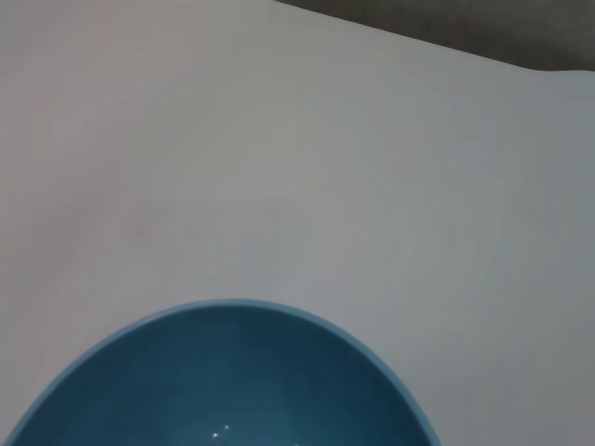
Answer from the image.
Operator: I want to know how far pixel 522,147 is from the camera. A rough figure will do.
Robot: 41 centimetres
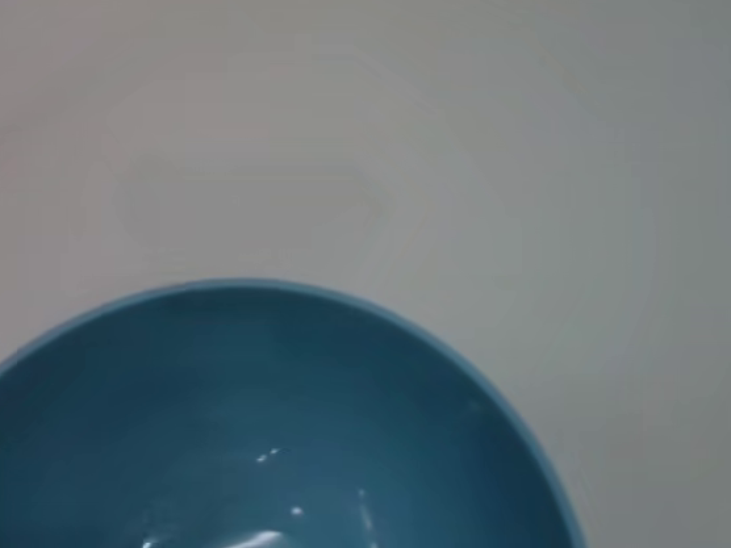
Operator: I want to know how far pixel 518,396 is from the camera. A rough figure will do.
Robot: 27 centimetres
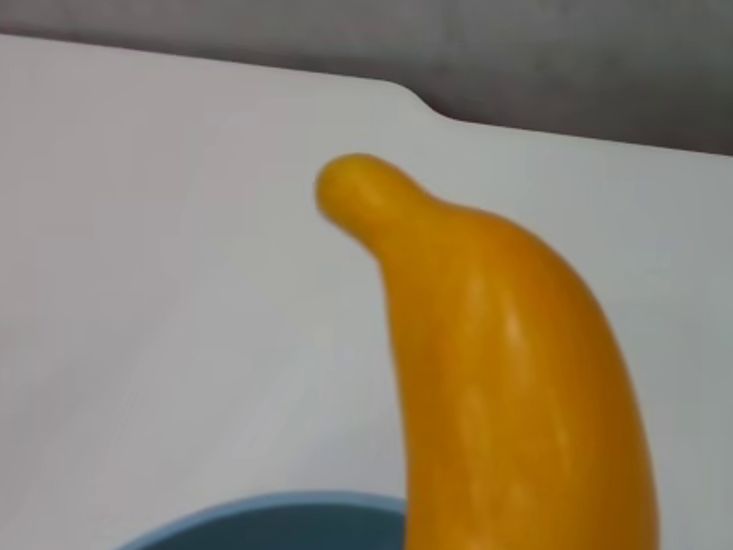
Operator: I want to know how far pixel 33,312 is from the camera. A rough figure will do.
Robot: 54 centimetres
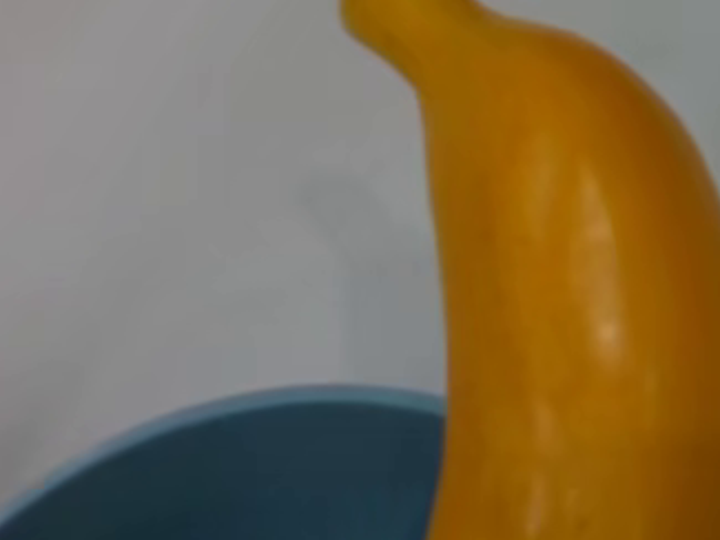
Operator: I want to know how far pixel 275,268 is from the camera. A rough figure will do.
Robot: 31 centimetres
